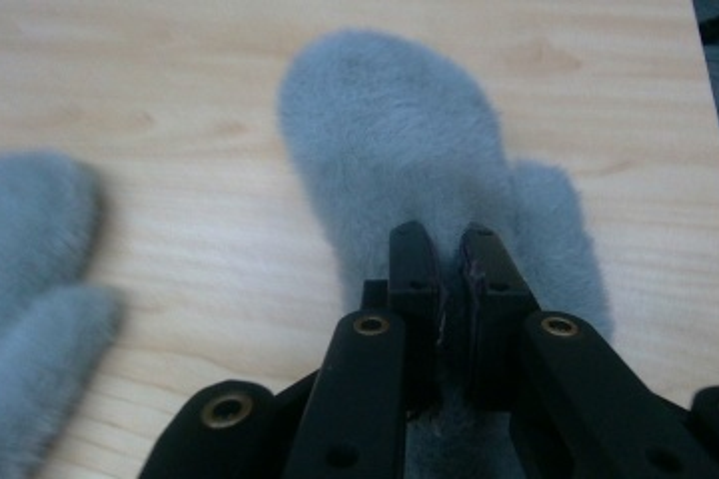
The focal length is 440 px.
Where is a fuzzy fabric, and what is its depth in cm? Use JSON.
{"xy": [390, 126], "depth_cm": 9.8}
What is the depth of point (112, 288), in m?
0.178
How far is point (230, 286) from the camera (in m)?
0.176
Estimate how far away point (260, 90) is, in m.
0.227
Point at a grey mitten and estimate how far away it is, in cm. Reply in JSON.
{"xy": [46, 318], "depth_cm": 15.2}
